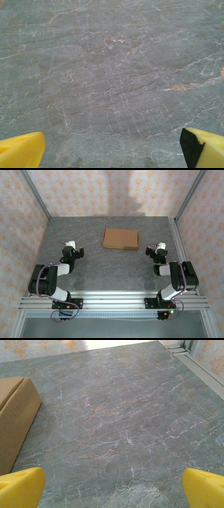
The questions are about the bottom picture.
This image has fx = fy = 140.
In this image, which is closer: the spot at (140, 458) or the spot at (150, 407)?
spot at (140, 458)

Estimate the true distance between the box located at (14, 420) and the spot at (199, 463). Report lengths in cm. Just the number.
23.6

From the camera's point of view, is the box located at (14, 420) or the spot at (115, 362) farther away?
spot at (115, 362)

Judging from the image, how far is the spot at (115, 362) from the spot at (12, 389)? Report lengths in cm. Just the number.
23.0

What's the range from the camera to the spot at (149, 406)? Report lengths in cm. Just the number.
22.5

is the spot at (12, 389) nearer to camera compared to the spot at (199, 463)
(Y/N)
N

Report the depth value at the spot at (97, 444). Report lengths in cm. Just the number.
18.4

